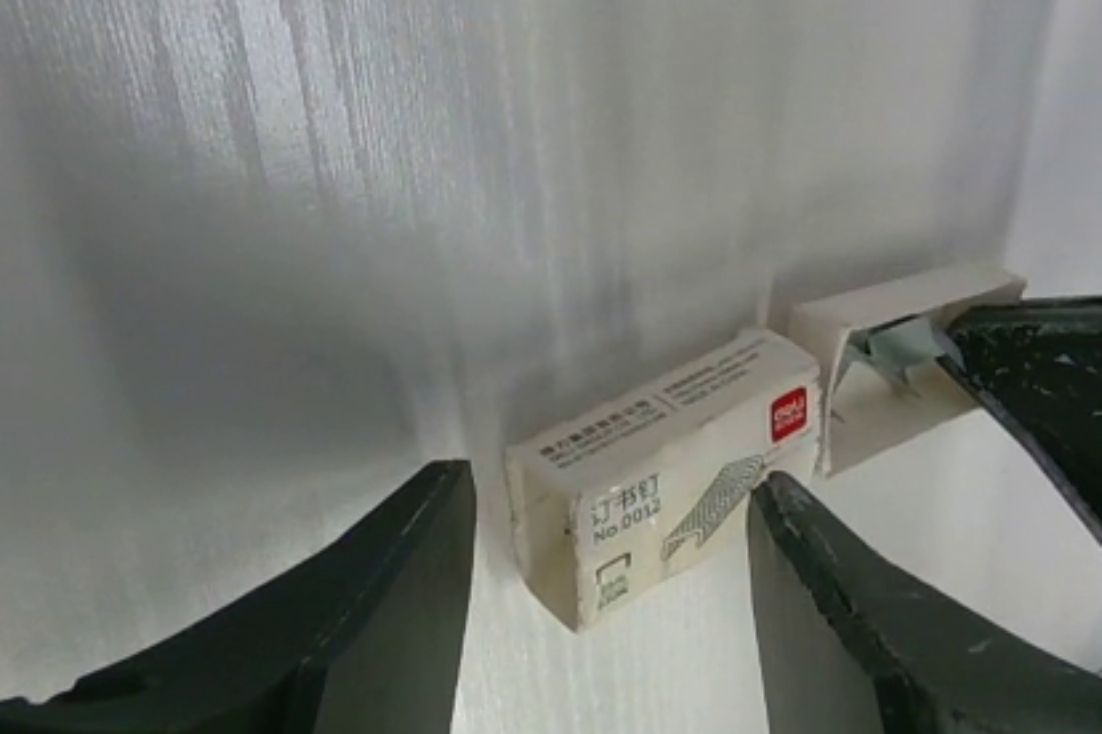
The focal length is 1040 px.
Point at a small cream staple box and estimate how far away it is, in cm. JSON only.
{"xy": [629, 493], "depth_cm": 15.8}
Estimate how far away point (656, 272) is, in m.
0.170
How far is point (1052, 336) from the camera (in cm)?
19.9
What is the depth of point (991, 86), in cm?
20.7
